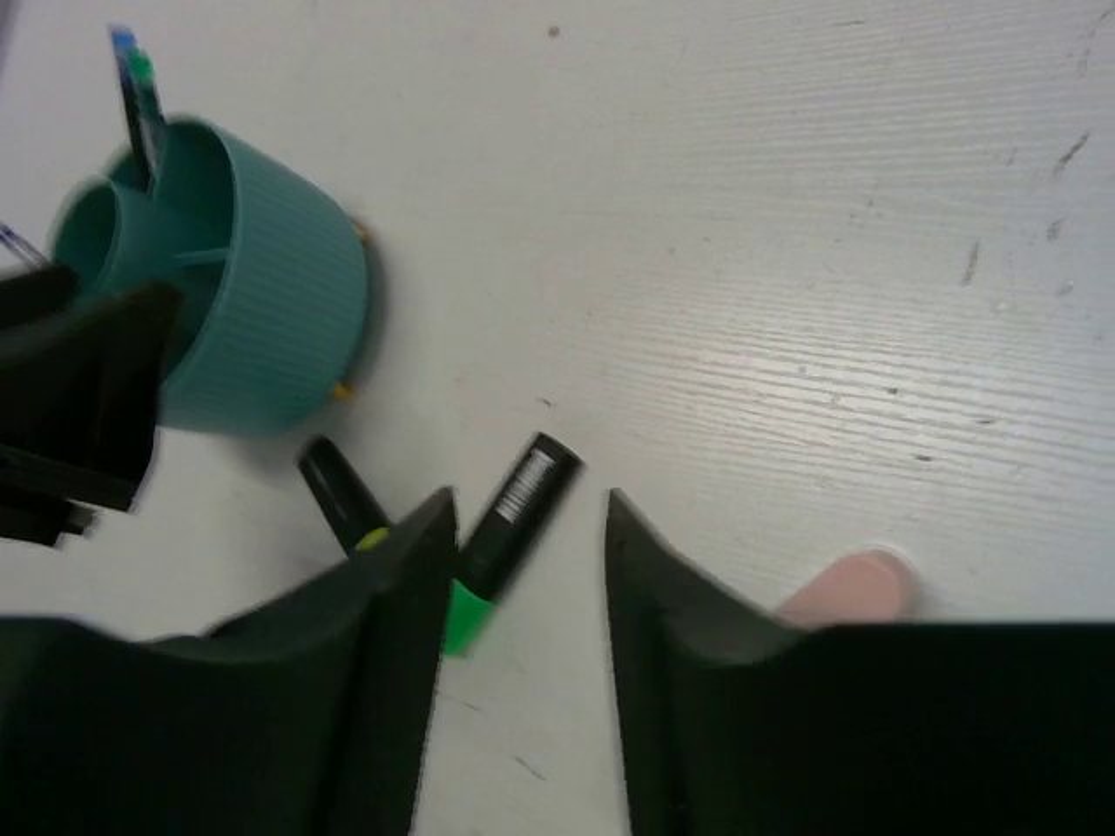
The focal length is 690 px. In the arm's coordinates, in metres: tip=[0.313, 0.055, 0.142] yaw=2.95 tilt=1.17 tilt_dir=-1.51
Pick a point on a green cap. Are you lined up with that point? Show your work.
Green cap: pixel (466, 617)
Spot straight below the gripper: (714, 535)
Offset right in the picture ~ -0.107 m
Offset up in the picture ~ -0.032 m
Picture right, in the arm's axes = (cos(yaw), sin(yaw)) = (cos(2.95), sin(2.95)) = (-0.982, 0.190)
Picture up, in the arm's axes = (-sin(yaw), cos(yaw)) = (-0.190, -0.982)
Move = offset right * picture right + offset up * picture up = -0.107 * (-0.982, 0.190) + (-0.032) * (-0.190, -0.982) = (0.111, 0.011) m
Goal = tip + move = (0.313, 0.055) + (0.111, 0.011) = (0.424, 0.066) m
Length of the move = sqrt(0.111**2 + 0.011**2) = 0.112 m
Lined up (within 0.02 m)? 0.112 >= 0.02, so no
